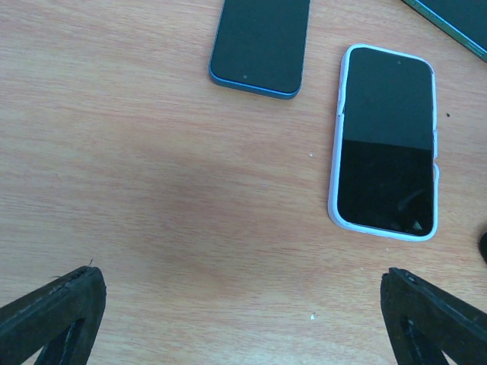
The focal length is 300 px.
> The phone near x=384, y=169, relative to the gripper: left side or right side?
From what I can see, right.
> how far do the fingers have to go forward to get to the case near x=338, y=220
In millimeters, please.
Approximately 98 millimeters.
> Estimate the left/right move needed to align the gripper with the case near x=338, y=220. In millimeters, please.
Looks like 63 millimeters to the right.
> Camera distance of the phone near x=384, y=169 in millimeters?
Looks like 213 millimeters.
